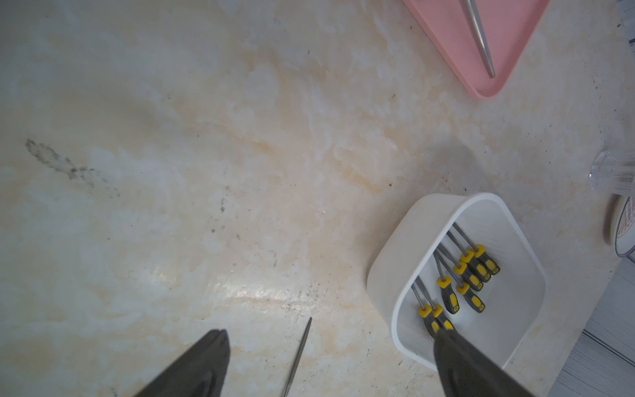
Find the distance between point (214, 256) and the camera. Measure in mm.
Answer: 185
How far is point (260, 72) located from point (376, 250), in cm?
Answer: 19.4
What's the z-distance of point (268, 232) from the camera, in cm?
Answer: 19.8
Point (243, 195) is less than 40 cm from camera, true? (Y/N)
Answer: Y
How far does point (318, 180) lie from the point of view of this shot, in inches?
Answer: 8.0
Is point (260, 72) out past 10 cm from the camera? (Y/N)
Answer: Y
